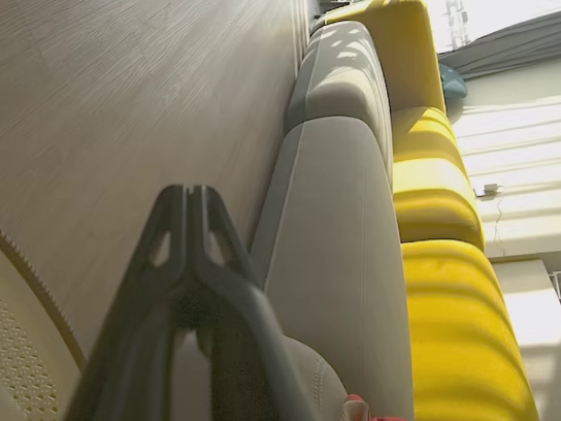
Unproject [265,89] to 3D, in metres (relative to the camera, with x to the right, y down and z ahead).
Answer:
(-0.058, -0.459, 1.889)

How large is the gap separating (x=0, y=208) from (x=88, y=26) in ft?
1.310

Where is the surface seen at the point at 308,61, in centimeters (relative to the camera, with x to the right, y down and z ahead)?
(13.7, -73.0, 245.2)

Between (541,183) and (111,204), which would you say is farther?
(541,183)

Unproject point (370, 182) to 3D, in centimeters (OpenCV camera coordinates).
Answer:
(26.1, -8.8, 156.0)

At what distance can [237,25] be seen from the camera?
167.8 centimetres

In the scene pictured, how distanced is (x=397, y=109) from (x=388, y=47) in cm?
37.8

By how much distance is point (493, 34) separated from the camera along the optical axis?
13.113 ft

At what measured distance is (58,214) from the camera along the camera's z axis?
698mm

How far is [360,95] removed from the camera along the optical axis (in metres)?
2.049

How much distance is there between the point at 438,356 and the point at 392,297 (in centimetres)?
44.7

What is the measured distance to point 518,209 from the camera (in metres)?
2.726

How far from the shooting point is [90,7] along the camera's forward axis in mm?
838

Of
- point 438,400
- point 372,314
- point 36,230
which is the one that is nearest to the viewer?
point 36,230

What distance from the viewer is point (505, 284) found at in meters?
2.361

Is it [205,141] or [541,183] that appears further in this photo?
[541,183]

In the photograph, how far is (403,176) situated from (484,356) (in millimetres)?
1022

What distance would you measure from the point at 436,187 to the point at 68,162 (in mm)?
1936

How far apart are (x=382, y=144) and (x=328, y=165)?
0.649 meters

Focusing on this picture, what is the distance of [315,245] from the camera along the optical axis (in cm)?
127.9

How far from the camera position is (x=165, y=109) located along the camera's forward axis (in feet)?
3.521

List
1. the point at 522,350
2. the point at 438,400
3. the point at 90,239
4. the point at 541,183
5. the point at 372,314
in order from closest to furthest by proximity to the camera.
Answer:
the point at 90,239 < the point at 372,314 < the point at 438,400 < the point at 522,350 < the point at 541,183

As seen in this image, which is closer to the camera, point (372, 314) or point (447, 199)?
point (372, 314)
